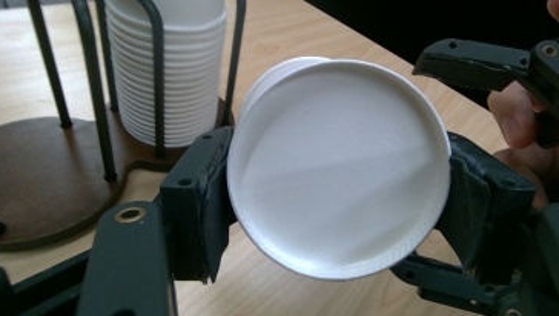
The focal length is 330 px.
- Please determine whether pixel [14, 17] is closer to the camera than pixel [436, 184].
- no
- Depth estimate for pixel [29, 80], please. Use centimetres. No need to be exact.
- 30 cm
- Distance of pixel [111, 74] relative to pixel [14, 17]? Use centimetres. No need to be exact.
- 21 cm
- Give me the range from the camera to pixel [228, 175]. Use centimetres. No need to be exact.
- 9 cm
